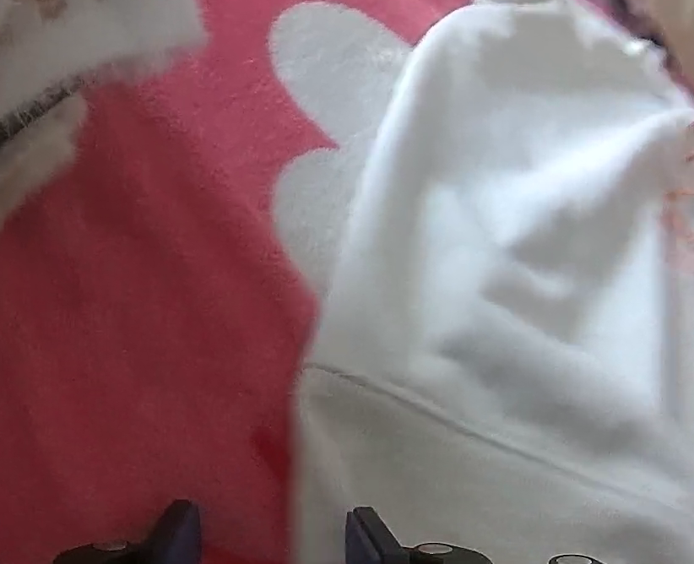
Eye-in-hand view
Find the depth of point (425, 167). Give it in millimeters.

That's 257 mm.

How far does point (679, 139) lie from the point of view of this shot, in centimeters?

Roughly 40.4 cm from the viewpoint.

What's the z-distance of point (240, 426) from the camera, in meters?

0.166 m, roughly.

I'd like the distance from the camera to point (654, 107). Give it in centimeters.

I'd estimate 43.0 cm.

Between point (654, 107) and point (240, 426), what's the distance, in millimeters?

Roughly 415 mm.

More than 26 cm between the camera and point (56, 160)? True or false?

false

